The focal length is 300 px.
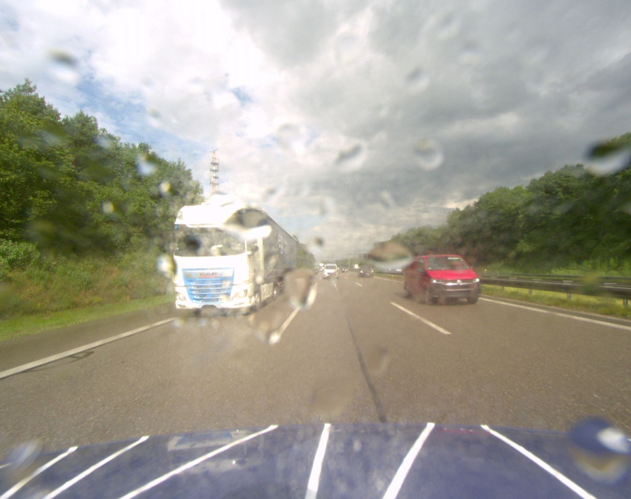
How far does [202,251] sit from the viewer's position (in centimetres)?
1120

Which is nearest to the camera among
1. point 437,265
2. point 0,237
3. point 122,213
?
point 437,265

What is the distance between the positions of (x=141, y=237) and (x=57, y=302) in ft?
48.2

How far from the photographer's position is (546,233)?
48.9 meters

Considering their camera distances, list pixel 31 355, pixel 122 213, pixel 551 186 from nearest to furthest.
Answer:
pixel 31 355, pixel 122 213, pixel 551 186

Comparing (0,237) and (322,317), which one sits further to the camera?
(0,237)

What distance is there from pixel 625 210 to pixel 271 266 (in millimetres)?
49805

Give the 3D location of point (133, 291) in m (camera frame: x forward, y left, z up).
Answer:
(18.23, 10.61, -2.50)

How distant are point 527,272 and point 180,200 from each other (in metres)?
45.9

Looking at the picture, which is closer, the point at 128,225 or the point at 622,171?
the point at 128,225

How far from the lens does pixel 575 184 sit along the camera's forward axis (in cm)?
4870

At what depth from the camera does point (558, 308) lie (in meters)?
9.48

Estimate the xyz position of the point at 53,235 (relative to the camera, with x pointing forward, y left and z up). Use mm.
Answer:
(19429, 15893, 759)

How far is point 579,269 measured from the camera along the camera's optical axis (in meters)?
37.2

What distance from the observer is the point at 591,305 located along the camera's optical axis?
887 centimetres

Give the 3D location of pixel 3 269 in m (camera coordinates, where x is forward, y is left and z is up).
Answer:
(13.58, 13.24, -0.90)

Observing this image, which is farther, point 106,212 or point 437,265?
point 106,212

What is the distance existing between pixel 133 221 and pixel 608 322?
30518 millimetres

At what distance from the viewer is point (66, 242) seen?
1969cm

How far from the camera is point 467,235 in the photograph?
247ft

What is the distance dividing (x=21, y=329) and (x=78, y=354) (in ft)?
21.8

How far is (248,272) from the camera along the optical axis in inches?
394

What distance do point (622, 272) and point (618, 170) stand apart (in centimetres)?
1249
